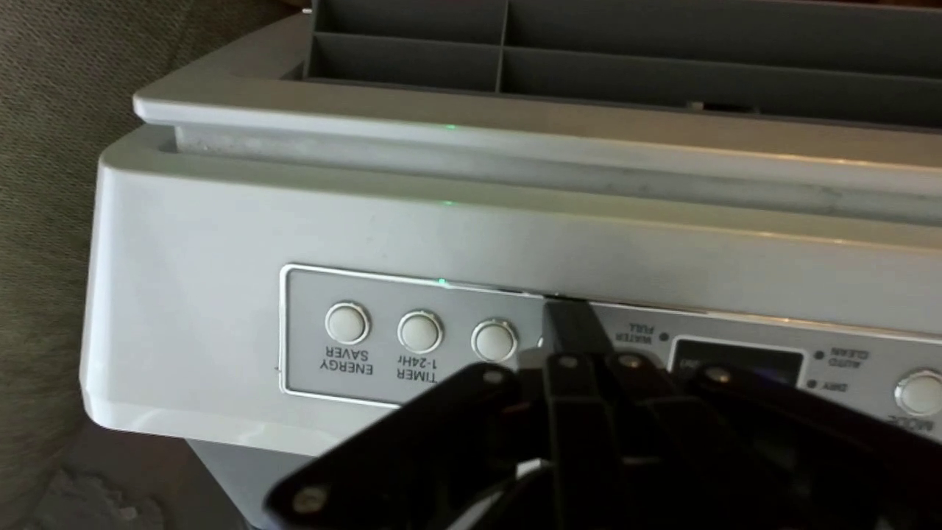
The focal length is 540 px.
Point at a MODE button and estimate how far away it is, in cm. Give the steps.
Position in the image: (921, 391)
Endpoints: (918, 372), (918, 416)
Size in pixels = 416 - 372 = 44 px
Real size ~ 1.5 cm
Distance from the camera = focal length * real size / size in pixels = 540 * 1.5 / 44 = 18.4 cm
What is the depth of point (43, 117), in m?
0.31
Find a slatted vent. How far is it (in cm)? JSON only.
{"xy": [625, 66], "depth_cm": 21.5}
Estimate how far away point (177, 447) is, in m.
1.26
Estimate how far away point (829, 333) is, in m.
0.17
